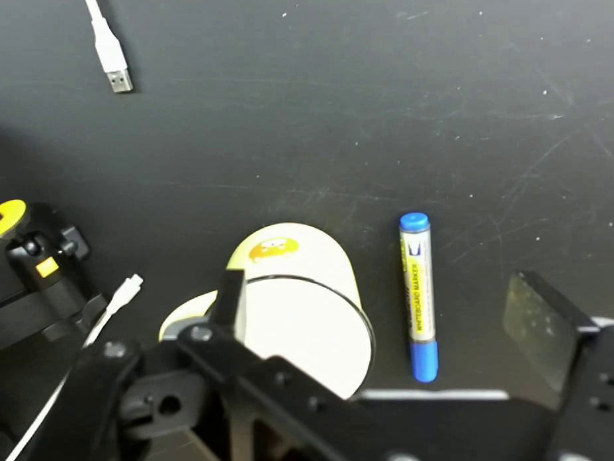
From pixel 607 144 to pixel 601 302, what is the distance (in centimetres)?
11.4

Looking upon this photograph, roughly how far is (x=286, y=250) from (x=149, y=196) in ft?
0.347

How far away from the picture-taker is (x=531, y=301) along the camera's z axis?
148mm

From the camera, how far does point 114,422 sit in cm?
8.6

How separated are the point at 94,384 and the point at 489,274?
0.972 ft

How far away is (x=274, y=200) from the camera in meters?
0.317

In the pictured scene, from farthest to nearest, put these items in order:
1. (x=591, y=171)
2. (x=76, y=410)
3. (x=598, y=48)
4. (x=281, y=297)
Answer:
(x=591, y=171)
(x=598, y=48)
(x=281, y=297)
(x=76, y=410)

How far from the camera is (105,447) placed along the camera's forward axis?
0.262 feet

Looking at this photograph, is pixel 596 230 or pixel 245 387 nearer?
pixel 245 387

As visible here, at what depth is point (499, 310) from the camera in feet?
1.150

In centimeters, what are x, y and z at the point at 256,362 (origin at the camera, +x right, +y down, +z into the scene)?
(-1.0, 2.7, 9.7)

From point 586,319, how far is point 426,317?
0.205 m

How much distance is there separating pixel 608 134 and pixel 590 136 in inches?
0.40

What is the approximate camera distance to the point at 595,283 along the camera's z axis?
1.120 ft

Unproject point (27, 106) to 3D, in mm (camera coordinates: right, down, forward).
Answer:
(-172, -76, 293)

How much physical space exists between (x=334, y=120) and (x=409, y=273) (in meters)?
0.110

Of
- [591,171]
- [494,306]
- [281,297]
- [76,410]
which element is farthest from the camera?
[494,306]

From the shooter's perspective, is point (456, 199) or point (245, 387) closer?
point (245, 387)

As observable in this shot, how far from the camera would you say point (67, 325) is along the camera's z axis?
315 millimetres

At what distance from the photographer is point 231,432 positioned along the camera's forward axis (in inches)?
3.81

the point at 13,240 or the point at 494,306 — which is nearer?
the point at 13,240

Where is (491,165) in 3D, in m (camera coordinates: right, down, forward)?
(0.115, -0.040, 0.308)

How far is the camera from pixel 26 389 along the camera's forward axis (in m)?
0.381
